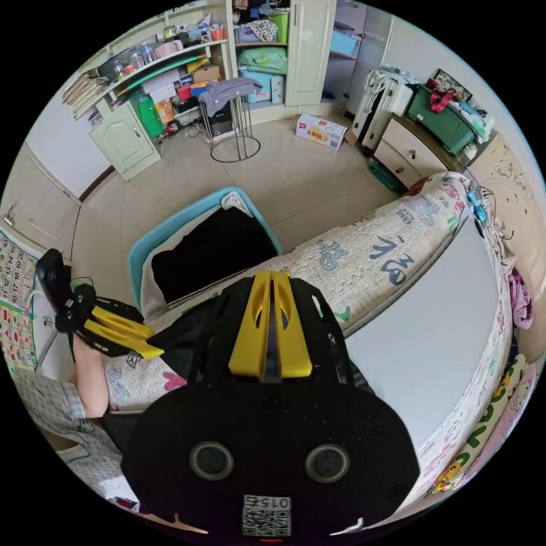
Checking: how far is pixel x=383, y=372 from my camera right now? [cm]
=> about 24 cm
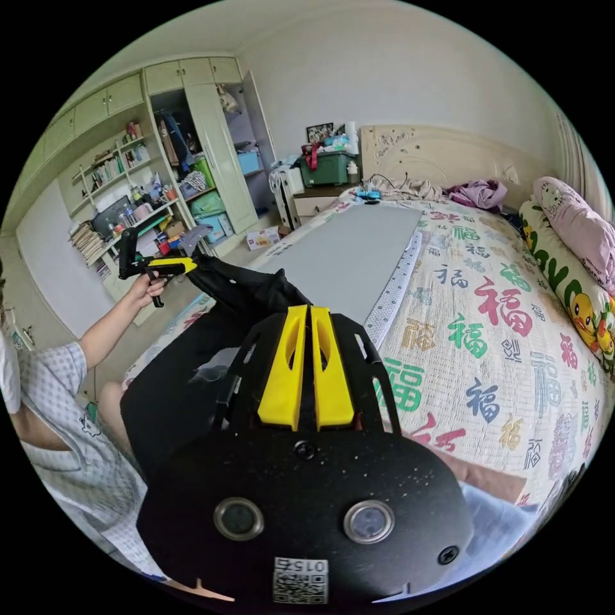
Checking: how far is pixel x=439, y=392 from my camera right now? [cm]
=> about 31 cm
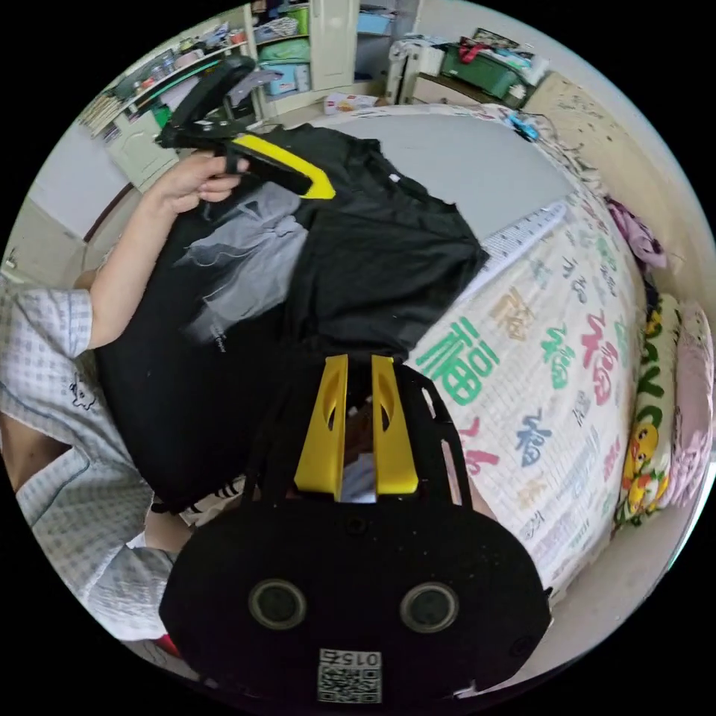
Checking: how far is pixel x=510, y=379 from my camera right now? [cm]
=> about 31 cm
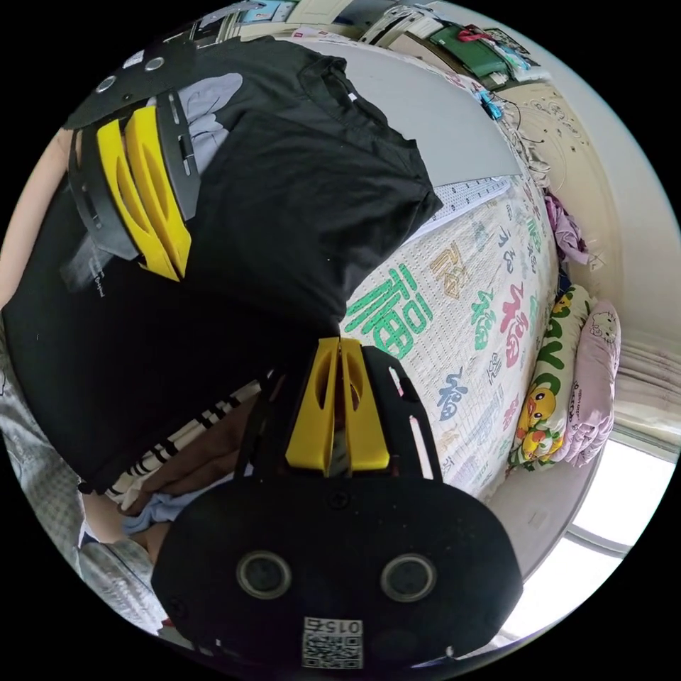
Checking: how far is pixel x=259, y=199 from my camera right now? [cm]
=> about 16 cm
